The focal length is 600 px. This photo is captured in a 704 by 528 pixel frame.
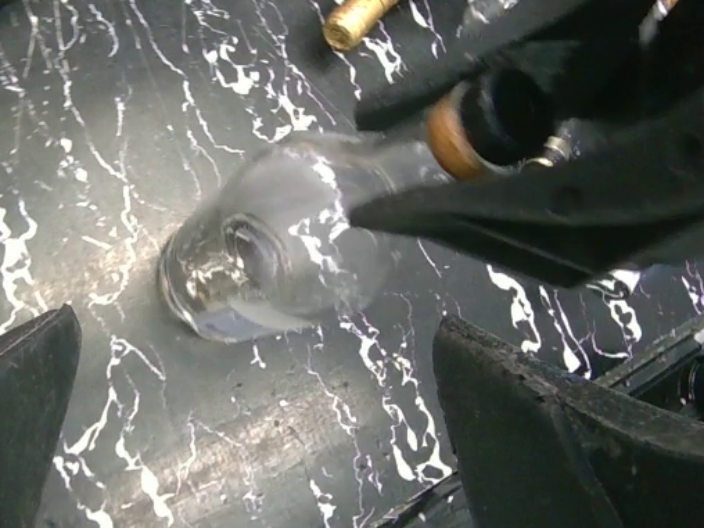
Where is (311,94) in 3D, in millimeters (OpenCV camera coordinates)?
(-31, -128, 450)

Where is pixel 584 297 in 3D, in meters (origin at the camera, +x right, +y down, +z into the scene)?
(0.192, 0.027, 0.538)

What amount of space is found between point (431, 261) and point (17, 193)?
297 millimetres

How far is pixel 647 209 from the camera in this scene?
137mm

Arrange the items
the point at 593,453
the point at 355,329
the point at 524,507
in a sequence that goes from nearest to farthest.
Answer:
1. the point at 593,453
2. the point at 524,507
3. the point at 355,329

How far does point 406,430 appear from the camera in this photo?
43.4cm

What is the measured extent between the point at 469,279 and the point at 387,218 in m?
0.297

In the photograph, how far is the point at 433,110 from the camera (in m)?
0.185

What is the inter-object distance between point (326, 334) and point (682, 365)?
0.338m

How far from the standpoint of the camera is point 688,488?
65mm

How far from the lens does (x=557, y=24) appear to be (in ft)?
0.546

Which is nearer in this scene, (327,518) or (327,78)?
(327,518)

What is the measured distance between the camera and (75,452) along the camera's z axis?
1.076ft

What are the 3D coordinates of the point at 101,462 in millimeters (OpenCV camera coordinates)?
(-145, 116, 334)

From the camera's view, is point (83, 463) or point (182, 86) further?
point (182, 86)

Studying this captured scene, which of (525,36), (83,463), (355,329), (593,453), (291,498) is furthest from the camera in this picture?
(355,329)

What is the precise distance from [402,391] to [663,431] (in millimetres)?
367

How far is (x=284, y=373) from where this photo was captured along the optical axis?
1.307 feet

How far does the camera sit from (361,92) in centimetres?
47.2

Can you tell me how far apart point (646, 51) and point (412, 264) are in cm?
29.8

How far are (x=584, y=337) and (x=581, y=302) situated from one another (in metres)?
0.029

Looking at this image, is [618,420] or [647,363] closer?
[618,420]

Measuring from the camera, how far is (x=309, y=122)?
0.445 metres
